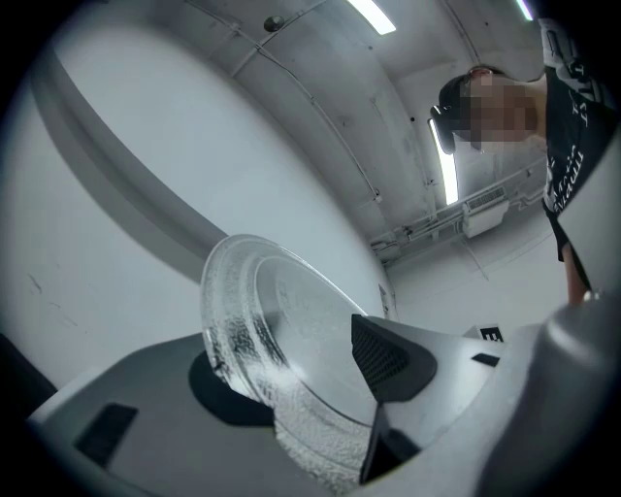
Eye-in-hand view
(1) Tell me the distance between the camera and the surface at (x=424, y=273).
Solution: 2.46 m
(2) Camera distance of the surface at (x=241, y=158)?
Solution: 0.69 m
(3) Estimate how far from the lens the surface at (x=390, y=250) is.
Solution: 2.77 m
